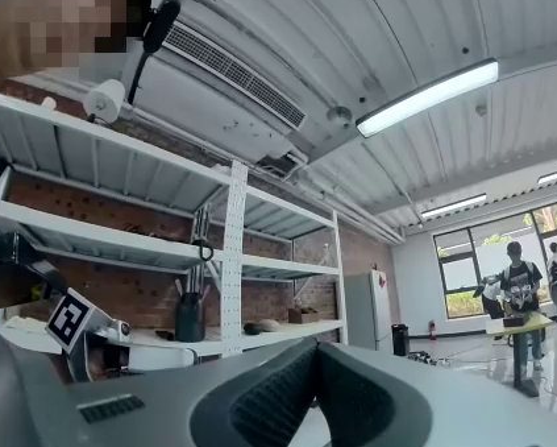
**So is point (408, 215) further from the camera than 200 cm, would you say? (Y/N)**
Y

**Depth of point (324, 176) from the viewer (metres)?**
2.801 m

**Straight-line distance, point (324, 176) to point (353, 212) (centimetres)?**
78.2 cm

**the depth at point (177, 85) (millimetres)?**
1253 mm

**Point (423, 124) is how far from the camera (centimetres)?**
174.5 cm

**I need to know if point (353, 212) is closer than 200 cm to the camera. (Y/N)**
N

